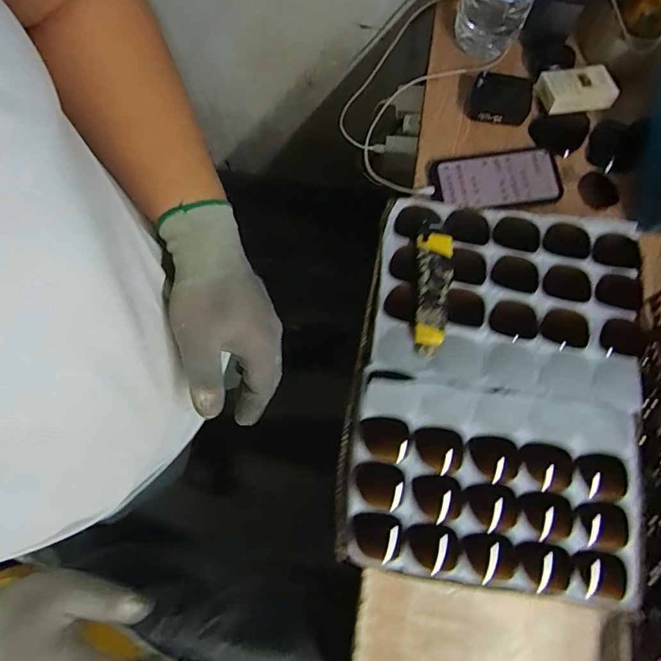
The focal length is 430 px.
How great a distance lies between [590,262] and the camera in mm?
512

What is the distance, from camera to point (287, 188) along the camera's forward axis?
120.8 cm

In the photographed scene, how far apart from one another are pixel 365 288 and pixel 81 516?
1.04 metres

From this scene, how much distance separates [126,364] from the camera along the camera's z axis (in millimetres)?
280

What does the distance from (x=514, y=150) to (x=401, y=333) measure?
0.32m

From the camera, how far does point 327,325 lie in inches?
51.05

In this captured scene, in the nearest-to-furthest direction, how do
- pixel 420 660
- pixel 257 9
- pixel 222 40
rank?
pixel 420 660
pixel 257 9
pixel 222 40

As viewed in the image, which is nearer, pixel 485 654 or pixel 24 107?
pixel 24 107

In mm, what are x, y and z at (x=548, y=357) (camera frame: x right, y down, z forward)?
(244, 30, 487)

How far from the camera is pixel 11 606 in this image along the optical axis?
31.1 cm

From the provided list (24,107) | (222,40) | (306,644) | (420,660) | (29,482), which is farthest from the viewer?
(222,40)

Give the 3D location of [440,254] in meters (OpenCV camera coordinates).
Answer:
(0.126, -0.086, 0.495)

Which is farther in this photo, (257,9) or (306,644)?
(257,9)

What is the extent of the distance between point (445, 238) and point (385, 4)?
495 millimetres

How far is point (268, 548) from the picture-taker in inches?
45.61

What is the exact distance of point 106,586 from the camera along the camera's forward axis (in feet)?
1.10

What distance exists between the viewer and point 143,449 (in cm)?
33.3

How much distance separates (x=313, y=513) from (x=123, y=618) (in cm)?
96.6

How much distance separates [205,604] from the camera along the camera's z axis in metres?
0.56

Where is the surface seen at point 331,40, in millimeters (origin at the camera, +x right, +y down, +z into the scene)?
(1, -561, 839)

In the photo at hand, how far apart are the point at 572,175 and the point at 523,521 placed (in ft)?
1.49

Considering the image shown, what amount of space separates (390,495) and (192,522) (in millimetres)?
895

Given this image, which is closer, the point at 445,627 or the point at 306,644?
the point at 445,627
